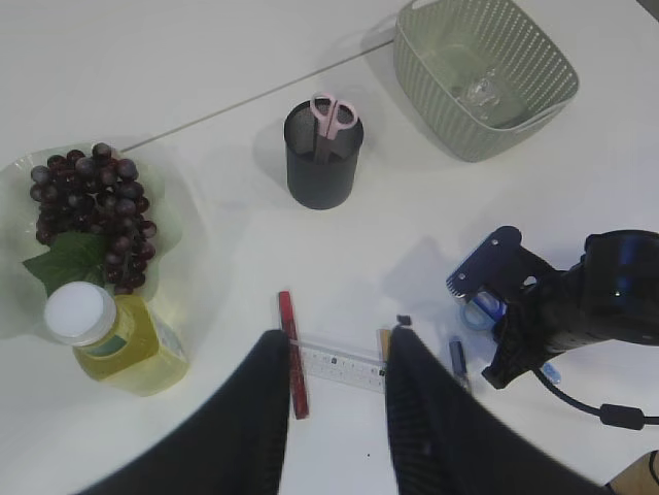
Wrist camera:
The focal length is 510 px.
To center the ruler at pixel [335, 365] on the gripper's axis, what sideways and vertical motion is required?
0.1 cm right / 24.6 cm down
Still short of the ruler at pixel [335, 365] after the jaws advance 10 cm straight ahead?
yep
